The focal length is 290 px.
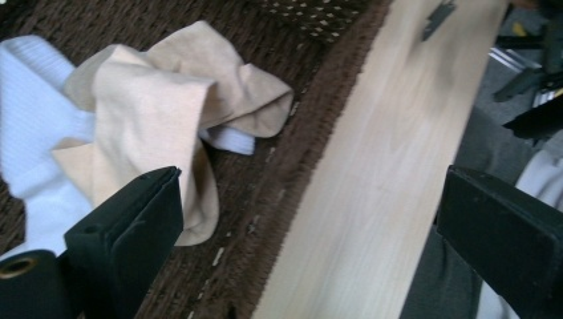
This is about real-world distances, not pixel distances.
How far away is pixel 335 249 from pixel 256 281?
5.55 inches

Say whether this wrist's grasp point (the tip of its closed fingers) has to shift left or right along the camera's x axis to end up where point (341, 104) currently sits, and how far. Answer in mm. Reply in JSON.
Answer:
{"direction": "right", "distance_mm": 24}

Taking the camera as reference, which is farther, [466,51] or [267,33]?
[466,51]

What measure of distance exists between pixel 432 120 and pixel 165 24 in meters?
0.283

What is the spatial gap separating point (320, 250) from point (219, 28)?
0.224 m

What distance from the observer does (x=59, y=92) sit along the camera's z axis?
0.206 meters

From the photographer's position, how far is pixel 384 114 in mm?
297

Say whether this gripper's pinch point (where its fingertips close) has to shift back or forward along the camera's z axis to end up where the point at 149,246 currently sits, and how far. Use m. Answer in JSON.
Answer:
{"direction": "back", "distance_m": 0.039}

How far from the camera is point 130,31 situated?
0.246 meters

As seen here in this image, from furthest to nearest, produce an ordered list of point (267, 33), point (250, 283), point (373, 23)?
point (267, 33) > point (373, 23) > point (250, 283)

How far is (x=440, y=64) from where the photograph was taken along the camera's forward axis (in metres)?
0.323

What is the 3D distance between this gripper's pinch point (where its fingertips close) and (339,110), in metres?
0.063

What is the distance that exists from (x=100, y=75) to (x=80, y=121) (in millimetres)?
40

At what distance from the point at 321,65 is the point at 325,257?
0.170 m

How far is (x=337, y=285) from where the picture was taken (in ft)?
0.855

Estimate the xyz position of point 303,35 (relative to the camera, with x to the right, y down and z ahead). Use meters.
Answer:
(0.023, -0.120, 0.279)

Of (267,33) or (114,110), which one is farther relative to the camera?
(267,33)

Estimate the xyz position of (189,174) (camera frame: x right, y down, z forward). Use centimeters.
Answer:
(-6.2, 1.1, 19.7)

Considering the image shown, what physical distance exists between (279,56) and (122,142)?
0.516ft

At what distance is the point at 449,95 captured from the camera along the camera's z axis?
320 mm

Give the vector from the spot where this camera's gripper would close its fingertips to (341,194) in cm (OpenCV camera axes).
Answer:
(4.8, 2.7, 16.1)

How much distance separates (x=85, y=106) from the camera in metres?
0.207

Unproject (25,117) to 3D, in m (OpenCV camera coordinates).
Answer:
(-0.176, -0.029, 0.198)

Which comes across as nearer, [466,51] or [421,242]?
[421,242]

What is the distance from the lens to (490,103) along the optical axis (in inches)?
43.19

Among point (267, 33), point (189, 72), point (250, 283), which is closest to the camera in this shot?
point (250, 283)

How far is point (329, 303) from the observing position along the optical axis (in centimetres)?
25.6
